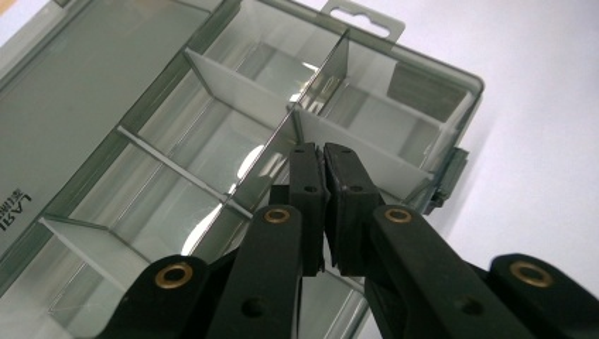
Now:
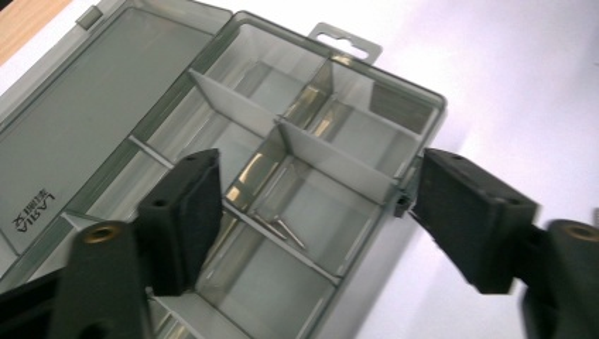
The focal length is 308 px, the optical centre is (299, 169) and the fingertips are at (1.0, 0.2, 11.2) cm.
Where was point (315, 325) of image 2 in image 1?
out of view
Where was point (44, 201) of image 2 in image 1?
[19, 203]
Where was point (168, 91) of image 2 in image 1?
[162, 74]
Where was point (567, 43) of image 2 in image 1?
out of view
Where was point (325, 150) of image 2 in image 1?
[346, 141]
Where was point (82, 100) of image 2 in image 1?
[61, 87]
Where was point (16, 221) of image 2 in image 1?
out of view
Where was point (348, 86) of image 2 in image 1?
[364, 69]
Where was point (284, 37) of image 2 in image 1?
[293, 13]
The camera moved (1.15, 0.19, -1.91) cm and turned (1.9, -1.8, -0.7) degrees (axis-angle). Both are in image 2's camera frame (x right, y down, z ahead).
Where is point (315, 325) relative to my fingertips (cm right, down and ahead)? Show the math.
Match in image 1: out of view, so can't triangulate
Estimated depth ≈ 11.9 cm
Right of the camera = (x − centre x) × depth / focal length = (315 − 299) × 11.9 / 308 = 0.6 cm
Down from the camera = (y − centre y) × depth / focal length = (325 − 169) × 11.9 / 308 = 6.0 cm
From the fingertips = (right, down, depth) − fingertips = (0.6, 6.0, 11.9) − (1.0, 0.2, 11.2) = (-0.4, 5.8, 0.7) cm
Between the fingers? no
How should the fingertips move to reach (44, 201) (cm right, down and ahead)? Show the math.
Match in image 1: (19, 203)
Lens distortion: small
Corrected for the turn = (19, 203) rotated by (-1.9, 1.8, 0.7) degrees = (35, 209)
Parallax in x = 35 − 44 = -9 px, too small to triangulate
Estimated depth ≈ 17.8 cm
Right of the camera ≈ -14.9 cm
Down from the camera ≈ 1.9 cm
From the fingertips = (right, down, depth) − fingertips = (-14.9, 1.9, 17.8) − (1.0, 0.2, 11.2) = (-15.9, 1.7, 6.6) cm
Between the fingers? no
